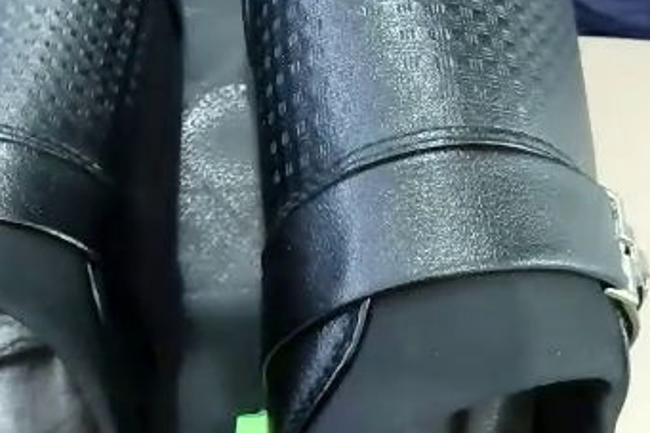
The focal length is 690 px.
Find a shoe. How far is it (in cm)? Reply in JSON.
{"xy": [446, 336], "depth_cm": 9.3}
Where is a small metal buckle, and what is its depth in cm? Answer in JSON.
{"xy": [628, 298], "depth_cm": 10.2}
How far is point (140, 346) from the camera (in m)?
0.17
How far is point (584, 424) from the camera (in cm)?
10.4
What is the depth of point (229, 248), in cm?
21.8
